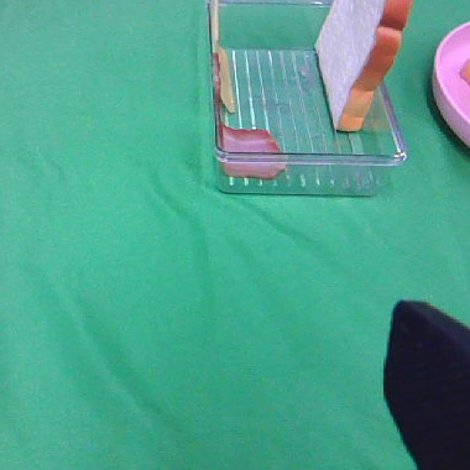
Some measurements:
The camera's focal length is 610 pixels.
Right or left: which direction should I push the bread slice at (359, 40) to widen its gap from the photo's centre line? right
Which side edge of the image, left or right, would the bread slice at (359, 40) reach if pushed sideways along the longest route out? left
